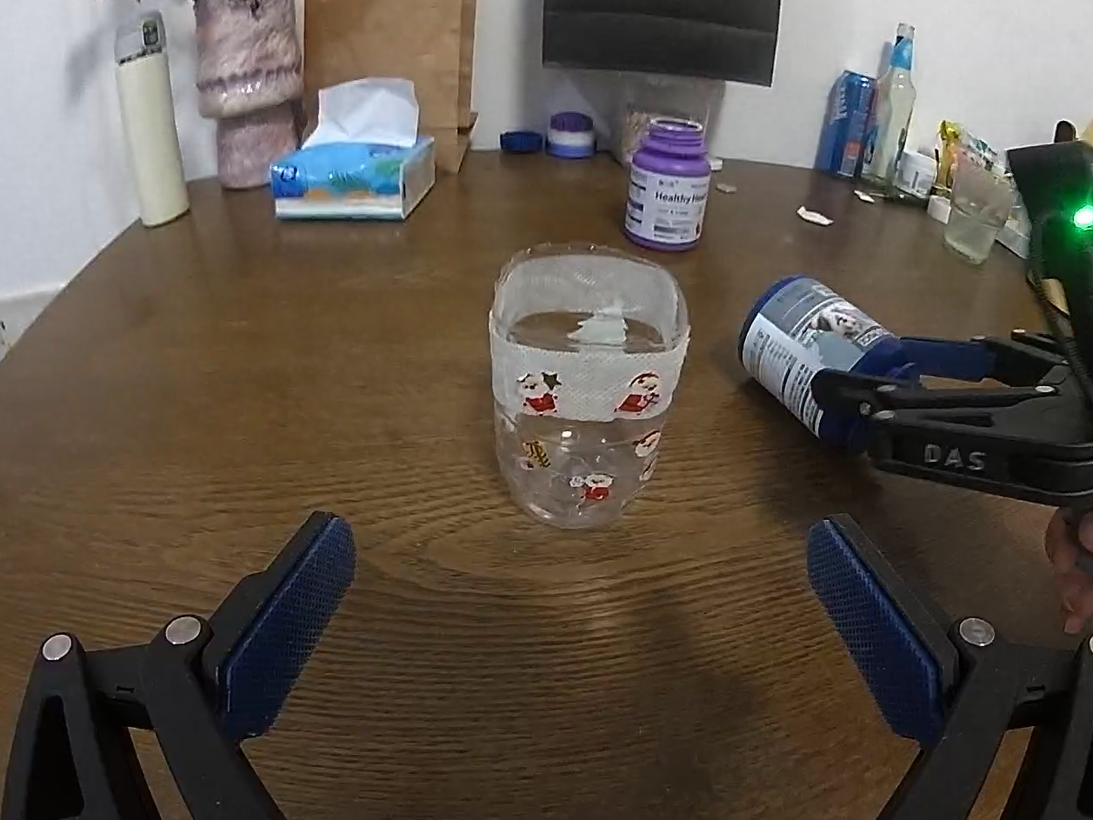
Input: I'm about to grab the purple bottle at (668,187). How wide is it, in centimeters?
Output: Around 6.3 cm across.
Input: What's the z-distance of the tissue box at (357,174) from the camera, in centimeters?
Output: 40.5 cm from the camera.
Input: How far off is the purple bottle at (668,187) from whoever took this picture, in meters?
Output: Roughly 0.383 m from the viewpoint.
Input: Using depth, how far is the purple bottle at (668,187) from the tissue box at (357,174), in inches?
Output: I get 10.0 in.
